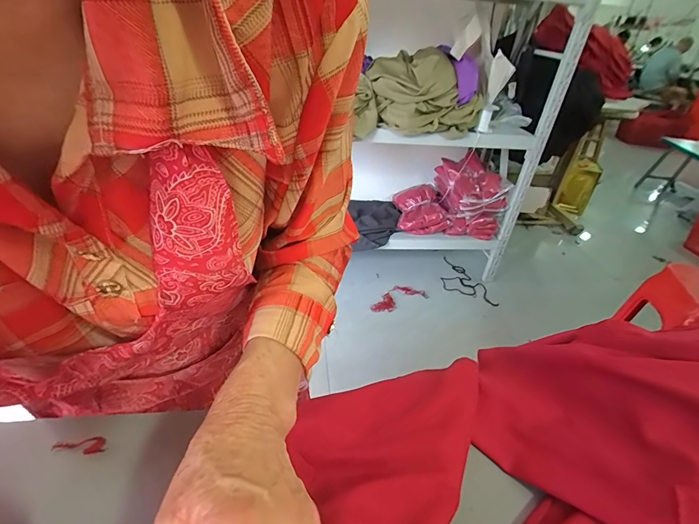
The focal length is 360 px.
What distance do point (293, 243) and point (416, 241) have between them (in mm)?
1413

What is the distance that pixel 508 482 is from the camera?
30.2cm

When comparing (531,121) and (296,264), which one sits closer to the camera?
(296,264)

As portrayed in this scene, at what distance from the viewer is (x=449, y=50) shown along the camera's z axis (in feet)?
4.546

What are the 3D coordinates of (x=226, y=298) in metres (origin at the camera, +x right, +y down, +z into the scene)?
(-0.089, 0.027, 0.261)

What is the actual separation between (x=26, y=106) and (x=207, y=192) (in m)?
0.078

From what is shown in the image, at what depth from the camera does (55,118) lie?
0.533 feet

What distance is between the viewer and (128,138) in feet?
0.478

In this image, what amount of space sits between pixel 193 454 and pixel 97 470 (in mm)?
179

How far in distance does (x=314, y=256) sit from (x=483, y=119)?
134.5 cm

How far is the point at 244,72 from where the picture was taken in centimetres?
13.4

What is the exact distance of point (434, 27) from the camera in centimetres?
138.5

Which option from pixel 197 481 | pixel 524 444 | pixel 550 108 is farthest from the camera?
pixel 550 108

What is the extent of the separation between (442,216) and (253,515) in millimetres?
1562

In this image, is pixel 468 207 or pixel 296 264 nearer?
pixel 296 264

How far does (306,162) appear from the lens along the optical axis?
22.0 cm

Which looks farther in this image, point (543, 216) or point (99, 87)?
point (543, 216)

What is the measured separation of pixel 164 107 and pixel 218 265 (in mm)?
95

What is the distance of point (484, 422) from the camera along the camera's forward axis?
341mm

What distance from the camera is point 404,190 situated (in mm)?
1831

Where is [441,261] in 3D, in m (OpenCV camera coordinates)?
(0.478, -0.001, 1.880)

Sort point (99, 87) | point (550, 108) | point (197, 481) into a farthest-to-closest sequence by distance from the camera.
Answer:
point (550, 108)
point (197, 481)
point (99, 87)

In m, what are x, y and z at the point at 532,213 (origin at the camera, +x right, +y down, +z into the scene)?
(1.180, -0.312, 2.345)
